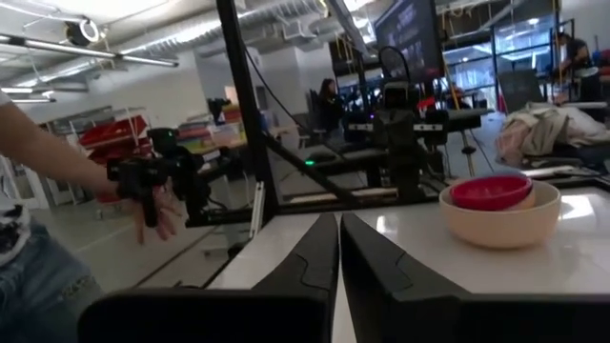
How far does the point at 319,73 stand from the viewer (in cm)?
457.8

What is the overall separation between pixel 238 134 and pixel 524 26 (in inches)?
156.62

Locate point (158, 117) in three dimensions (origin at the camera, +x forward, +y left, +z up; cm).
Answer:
(449.0, 214.4, 80.3)

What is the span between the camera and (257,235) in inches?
28.33

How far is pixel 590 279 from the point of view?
0.367 meters

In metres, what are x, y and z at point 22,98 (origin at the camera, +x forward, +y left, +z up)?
(4.539, 4.196, 1.098)

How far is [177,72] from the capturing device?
441.4 cm

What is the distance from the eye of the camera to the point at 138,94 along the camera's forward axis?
4.474 meters

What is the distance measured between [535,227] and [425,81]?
0.877 meters

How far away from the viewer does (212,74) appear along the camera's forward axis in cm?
438.4

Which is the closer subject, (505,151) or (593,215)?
(593,215)

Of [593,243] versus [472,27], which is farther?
[472,27]

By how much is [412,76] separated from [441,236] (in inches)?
36.10

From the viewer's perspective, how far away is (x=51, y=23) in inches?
145.11

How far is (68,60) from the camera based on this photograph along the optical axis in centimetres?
449.1

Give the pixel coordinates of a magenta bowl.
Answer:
(491,191)

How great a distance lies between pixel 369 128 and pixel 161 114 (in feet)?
14.923

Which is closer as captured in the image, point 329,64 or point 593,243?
point 593,243
